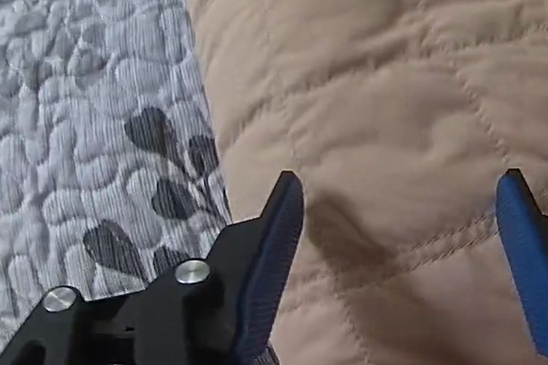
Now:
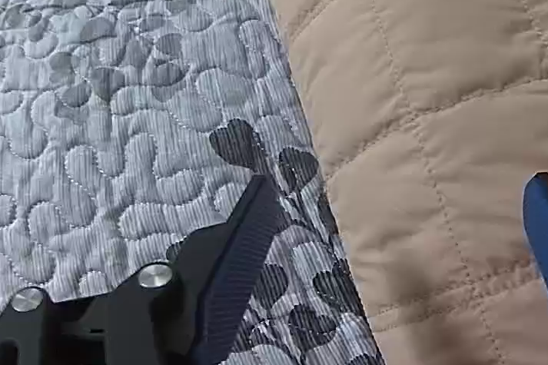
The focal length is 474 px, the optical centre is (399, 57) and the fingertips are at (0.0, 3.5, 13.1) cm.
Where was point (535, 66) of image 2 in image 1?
[415, 44]
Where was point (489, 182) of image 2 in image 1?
[355, 165]
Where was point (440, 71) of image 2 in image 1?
[313, 50]
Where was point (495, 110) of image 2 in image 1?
[366, 89]
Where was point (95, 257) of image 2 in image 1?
[21, 241]
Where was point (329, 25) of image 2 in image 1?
[222, 8]
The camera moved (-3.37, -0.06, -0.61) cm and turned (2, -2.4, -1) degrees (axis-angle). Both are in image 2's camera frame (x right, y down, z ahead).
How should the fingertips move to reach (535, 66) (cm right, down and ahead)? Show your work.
Same point in image 1: (415, 44)
Lens distortion: small
Corrected for the turn = (415, 44) rotated by (-2, 2.4, 1) degrees = (435, 61)
Parallax in x = 435 - 535 = -100 px
Pixels from centre = 435 - 399 = 36 px
Depth = (focal length × move right - pixels from centre × move ahead) / parallax = (474 × (-3.37) - 36 × (-0.61)) / (-100) = (-1597.38 - (-21.96)) / (-100) = -1575.42 / (-100) = 15.8 cm
Right of the camera ≈ 4.7 cm
Down from the camera ≈ 0.3 cm
From the fingertips = (right, down, depth) - fingertips = (4.7, 0.3, 15.8) - (0.0, 3.5, 13.1) = (4.7, -3.2, 2.7) cm
Between the fingers? no
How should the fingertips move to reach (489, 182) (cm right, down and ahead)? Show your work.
Same point in image 1: (355, 165)
Lens distortion: small
Corrected for the turn = (355, 165) rotated by (-2, 2.4, 1) degrees = (373, 182)
Parallax in x = 373 - 489 = -116 px
Pixels from centre = 373 - 399 = -26 px
Depth = (focal length × move right - pixels from centre × move ahead) / parallax = (474 × (-3.37) - (-26) × (-0.61)) / (-116) = (-1597.38 - 15.86) / (-116) = -1613.24 / (-116) = 13.9 cm
Right of the camera ≈ 2.8 cm
Down from the camera ≈ 3.8 cm
From the fingertips = (right, down, depth) - fingertips = (2.8, 3.8, 13.9) - (0.0, 3.5, 13.1) = (2.8, 0.3, 0.8) cm
Between the fingers? maybe
